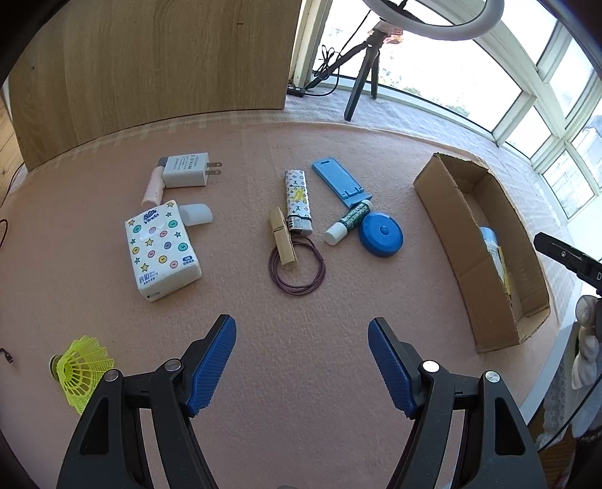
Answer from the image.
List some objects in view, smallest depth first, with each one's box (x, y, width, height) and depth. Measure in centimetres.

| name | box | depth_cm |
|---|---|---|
| white tissue pack | [125, 200, 77, 101] | 15.3 |
| wooden clothespin | [269, 207, 27, 59] | 20.4 |
| white power adapter | [142, 153, 80, 57] | 20.5 |
| green glue stick | [325, 200, 47, 46] | 21.4 |
| white patterned lighter | [285, 170, 28, 66] | 21.6 |
| blue round tape measure | [359, 213, 44, 44] | 22.5 |

